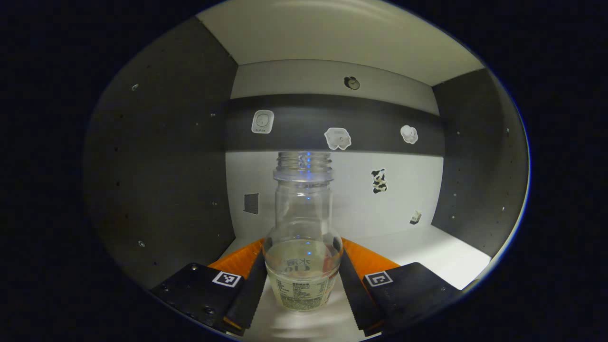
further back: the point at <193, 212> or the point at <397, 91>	the point at <397, 91>
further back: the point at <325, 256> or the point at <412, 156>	the point at <412, 156>
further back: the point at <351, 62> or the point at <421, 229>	the point at <421, 229>
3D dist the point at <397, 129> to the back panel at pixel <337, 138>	126 millimetres
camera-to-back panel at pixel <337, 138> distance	243 millimetres
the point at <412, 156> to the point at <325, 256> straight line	275 millimetres
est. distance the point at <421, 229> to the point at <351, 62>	462 millimetres
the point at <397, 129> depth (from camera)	238 millimetres
